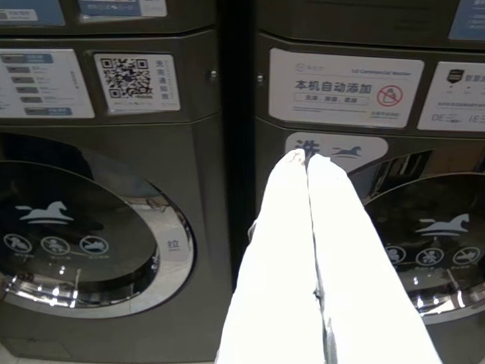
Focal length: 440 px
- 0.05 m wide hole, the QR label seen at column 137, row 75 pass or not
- No.
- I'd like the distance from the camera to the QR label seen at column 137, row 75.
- 0.569 m.
